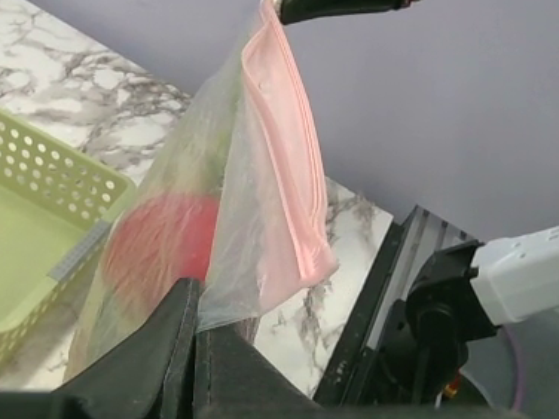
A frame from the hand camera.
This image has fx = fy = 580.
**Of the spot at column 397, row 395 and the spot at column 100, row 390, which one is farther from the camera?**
The spot at column 397, row 395

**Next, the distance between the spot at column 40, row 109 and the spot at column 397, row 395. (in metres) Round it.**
0.52 metres

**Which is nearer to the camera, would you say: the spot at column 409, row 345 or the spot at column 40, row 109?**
The spot at column 409, row 345

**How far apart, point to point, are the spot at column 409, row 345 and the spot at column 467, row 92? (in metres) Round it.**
0.35 metres

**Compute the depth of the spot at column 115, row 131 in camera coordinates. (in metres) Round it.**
0.71 metres

